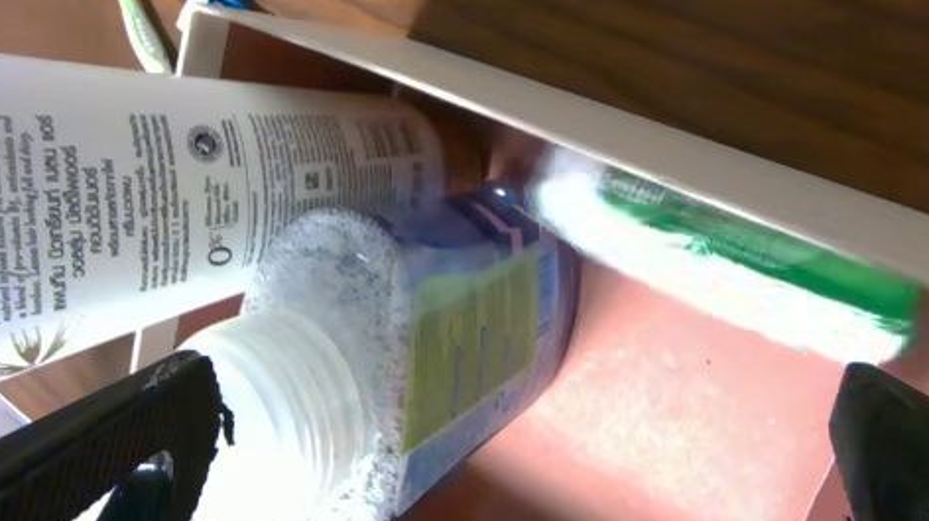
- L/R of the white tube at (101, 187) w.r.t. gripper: left
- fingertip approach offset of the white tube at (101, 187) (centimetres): 4
